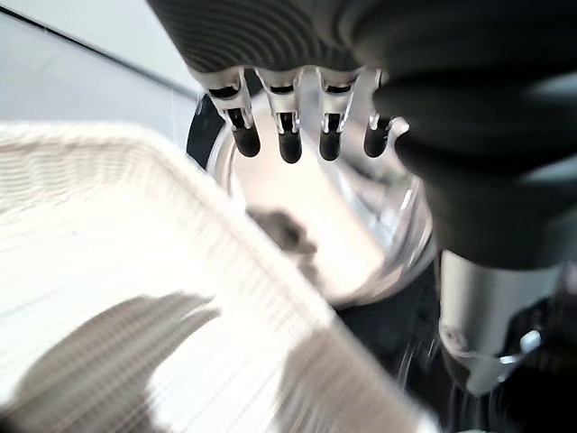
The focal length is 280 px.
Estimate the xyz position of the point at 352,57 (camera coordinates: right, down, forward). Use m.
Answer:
(0.015, -0.045, 0.072)

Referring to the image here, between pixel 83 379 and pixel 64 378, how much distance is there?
11 millimetres

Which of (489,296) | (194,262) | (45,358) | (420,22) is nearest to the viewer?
(420,22)

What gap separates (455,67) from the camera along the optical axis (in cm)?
4.6

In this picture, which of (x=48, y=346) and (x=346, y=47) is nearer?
(x=346, y=47)

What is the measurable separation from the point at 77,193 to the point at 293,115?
0.216 m

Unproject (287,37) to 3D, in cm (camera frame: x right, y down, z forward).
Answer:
(-0.2, -4.7, 6.8)

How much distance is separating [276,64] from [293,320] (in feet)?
0.711

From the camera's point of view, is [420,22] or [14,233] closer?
[420,22]

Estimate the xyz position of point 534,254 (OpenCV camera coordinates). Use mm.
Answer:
(50, 5, 59)

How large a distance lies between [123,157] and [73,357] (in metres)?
0.163

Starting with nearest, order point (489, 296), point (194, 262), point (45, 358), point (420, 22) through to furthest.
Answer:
1. point (420, 22)
2. point (489, 296)
3. point (45, 358)
4. point (194, 262)

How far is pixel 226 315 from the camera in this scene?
0.262 m

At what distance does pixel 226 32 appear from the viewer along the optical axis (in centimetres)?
7.0

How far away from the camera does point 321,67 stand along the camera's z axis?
7.8 centimetres

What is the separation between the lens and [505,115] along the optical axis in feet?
0.148

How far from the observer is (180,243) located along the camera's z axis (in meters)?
0.277

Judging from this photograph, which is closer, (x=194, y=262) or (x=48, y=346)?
(x=48, y=346)

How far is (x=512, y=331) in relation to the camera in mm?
73

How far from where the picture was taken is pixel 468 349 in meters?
0.081

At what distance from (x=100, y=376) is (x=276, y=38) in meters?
0.235

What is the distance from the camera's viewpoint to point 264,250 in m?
0.251

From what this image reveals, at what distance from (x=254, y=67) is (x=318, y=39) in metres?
0.024
